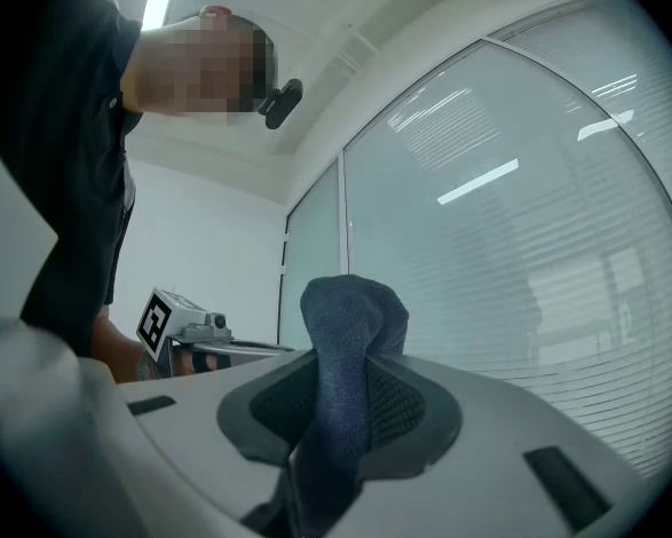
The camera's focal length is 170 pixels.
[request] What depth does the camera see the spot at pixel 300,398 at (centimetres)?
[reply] 7.7cm from the camera.
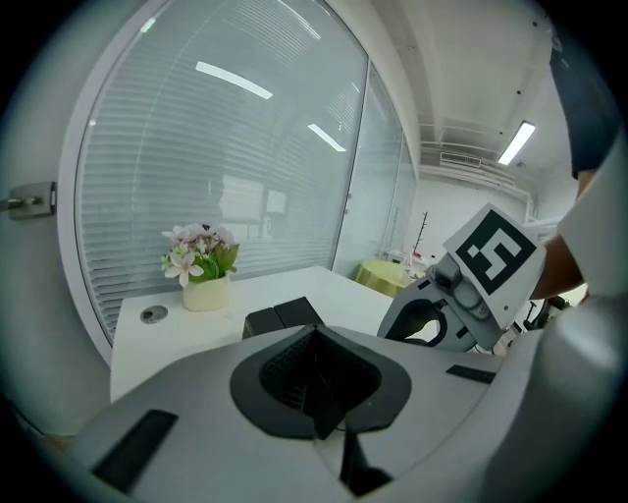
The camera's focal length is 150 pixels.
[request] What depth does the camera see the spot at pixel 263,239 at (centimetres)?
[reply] 54.0cm from the camera.
